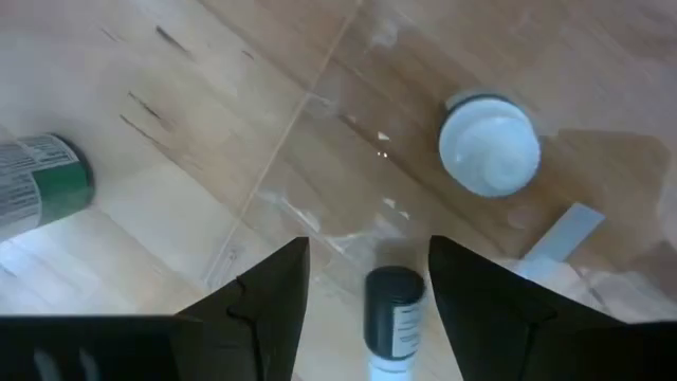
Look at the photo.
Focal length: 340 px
> How far should I advance the hand so its fingertips are level with the small bottle @ (46,173)?
[1] 2.3 cm
[2] 4.7 cm
[3] 10.0 cm
[4] 1.1 cm
1
> In the image from the wrist camera, what shift lines the gripper up on the small bottle @ (46,173)?
[1] 11.9 cm right, 2.0 cm down
[2] 11.9 cm left, 2.0 cm down
[3] 11.9 cm right, 2.0 cm up
[4] 11.9 cm left, 2.0 cm up
4
